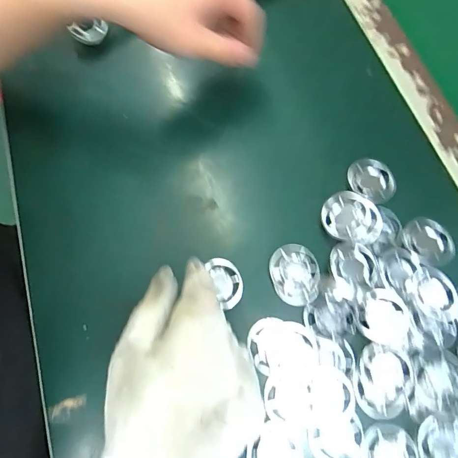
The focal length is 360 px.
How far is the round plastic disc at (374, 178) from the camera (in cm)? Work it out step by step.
Edge pixels: (347, 181), (395, 181)
Actual span ≈ 4.4 cm
Span in the image = 395 - 347 = 48 px
Distance = focal length · actual span / span in the image = 360 · 4.4 / 48 = 33.0 cm
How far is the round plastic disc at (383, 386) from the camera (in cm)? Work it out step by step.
Edge pixels: (380, 344), (380, 420)
Actual span ≈ 5.7 cm
Span in the image = 420 - 344 = 76 px
Distance = focal length · actual span / span in the image = 360 · 5.7 / 76 = 27.0 cm
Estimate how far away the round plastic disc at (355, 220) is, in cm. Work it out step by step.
Edge pixels: (320, 219), (382, 219)
Actual span ≈ 5.3 cm
Span in the image = 382 - 320 = 62 px
Distance = focal length · actual span / span in the image = 360 · 5.3 / 62 = 30.8 cm
